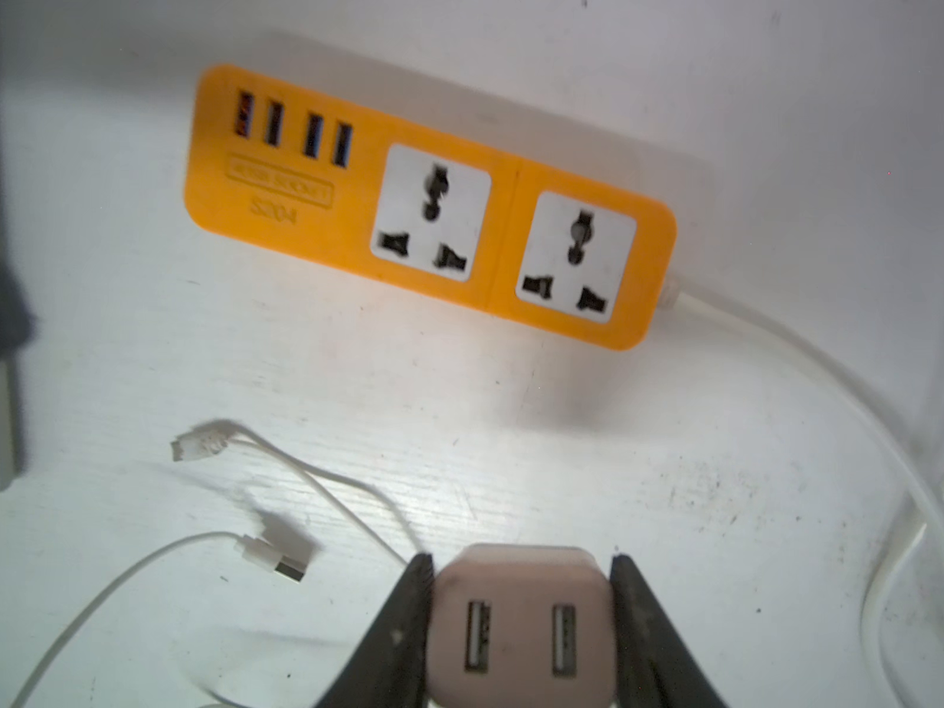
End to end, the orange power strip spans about 6.3 inches.
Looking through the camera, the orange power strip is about 5.1 inches away.
